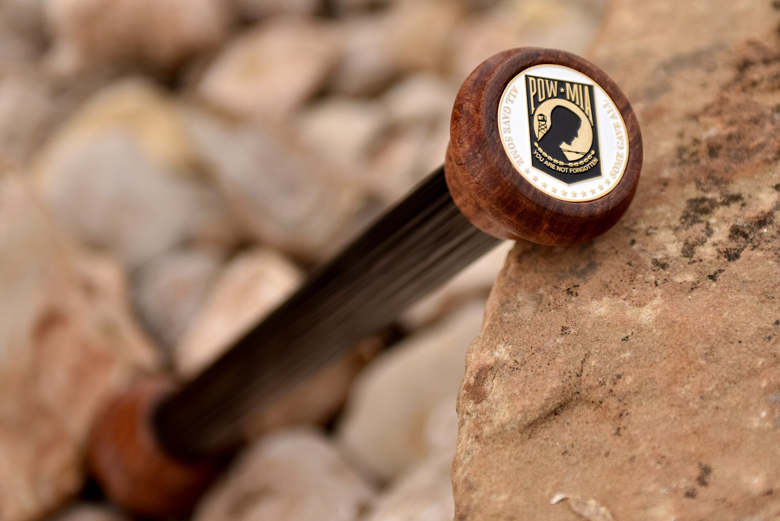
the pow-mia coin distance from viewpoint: 21.6 cm.
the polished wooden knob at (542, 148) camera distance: 21.2 cm.
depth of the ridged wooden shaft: 28.5 cm.
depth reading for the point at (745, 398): 19.7 cm.
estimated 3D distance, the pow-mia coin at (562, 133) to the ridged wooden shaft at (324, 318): 11.1 cm.
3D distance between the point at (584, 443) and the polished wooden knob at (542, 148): 7.6 cm.
